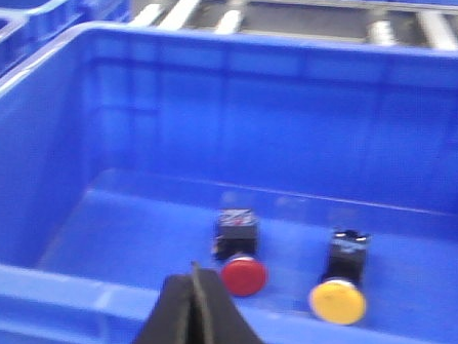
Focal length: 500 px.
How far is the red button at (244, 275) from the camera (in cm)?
39.7
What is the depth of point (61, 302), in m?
0.20
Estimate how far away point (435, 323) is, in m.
0.37
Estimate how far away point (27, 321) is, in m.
0.21
